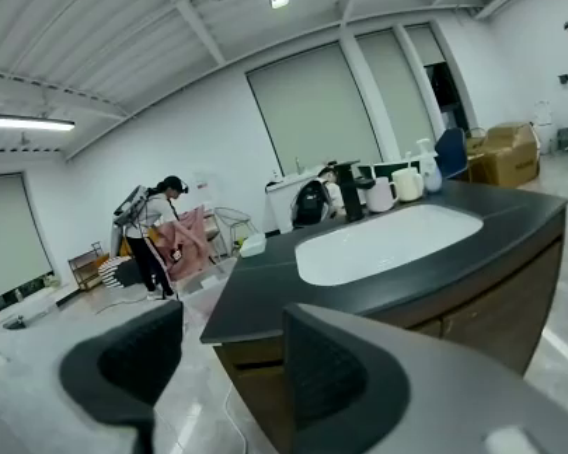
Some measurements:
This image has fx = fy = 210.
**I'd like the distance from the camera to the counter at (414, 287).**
33 centimeters

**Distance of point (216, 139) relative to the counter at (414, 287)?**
318 centimeters

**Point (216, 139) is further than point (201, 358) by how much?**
169 centimeters

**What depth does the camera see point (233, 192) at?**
310 centimeters

